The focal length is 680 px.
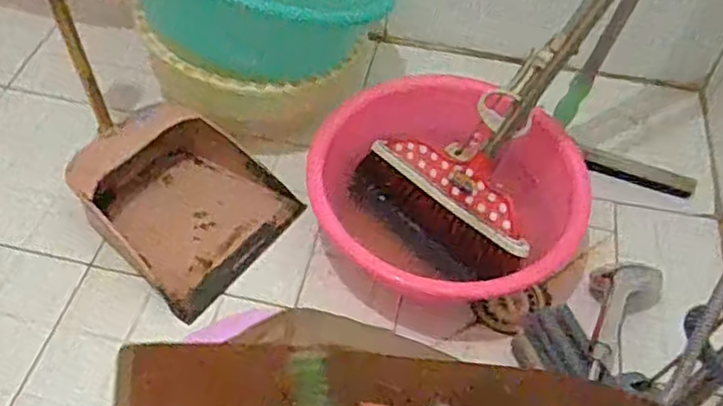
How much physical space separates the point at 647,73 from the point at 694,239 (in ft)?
1.433

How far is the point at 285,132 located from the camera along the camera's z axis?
48.54 inches

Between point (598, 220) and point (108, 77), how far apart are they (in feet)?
2.899

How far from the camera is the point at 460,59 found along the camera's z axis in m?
1.370

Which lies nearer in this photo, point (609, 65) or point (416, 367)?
point (416, 367)

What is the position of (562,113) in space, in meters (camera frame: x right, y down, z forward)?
(0.339, -0.151, 1.152)

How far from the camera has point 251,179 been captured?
1.135m

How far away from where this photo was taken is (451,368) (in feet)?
1.941

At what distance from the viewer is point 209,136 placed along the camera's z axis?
1158 millimetres

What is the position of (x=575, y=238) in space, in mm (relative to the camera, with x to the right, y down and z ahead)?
(294, 49, 938)

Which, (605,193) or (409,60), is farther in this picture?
(409,60)

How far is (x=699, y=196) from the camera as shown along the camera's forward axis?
1.169 metres

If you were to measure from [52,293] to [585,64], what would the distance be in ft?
2.932

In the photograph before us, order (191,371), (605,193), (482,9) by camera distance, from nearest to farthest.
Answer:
(191,371), (605,193), (482,9)

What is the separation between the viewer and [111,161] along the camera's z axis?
3.382 feet

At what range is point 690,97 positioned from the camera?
4.366 ft

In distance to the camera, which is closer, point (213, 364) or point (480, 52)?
point (213, 364)

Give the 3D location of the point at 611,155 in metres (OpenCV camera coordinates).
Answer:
(0.450, -0.085, 1.232)

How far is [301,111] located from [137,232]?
0.360 meters

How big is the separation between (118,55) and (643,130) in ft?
3.152

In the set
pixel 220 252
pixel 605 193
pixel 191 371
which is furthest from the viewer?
pixel 605 193

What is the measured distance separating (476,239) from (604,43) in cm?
38.6

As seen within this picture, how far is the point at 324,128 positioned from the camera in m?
1.024
